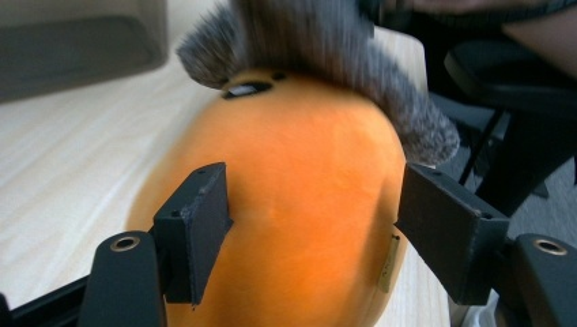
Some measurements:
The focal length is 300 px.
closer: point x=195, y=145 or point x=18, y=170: point x=195, y=145
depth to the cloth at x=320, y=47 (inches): 4.8
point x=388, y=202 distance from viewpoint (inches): 3.9
